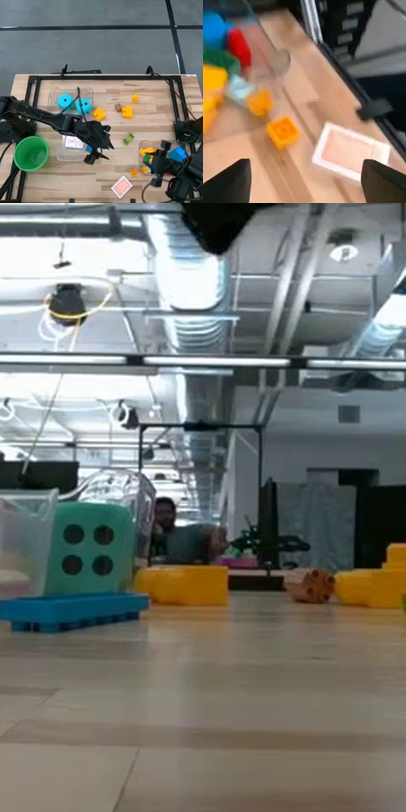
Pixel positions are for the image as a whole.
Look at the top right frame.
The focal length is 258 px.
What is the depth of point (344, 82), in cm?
42.9
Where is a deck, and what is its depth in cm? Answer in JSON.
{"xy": [350, 149], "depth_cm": 33.6}
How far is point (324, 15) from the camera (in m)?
0.586
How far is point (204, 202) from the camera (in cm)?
6.7
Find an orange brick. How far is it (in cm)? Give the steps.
Position in the image: (284, 130)
Edges: (277, 119), (290, 145)
Apparent size = sqrt((290 - 277)**2 + (145 - 119)**2) = 29 px
True size ~ 3.9 cm
Distance = focal length * true size / apparent size = 258 * 3.9 / 29 = 34.7 cm
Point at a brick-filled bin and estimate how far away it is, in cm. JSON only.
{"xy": [277, 60], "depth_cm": 43.9}
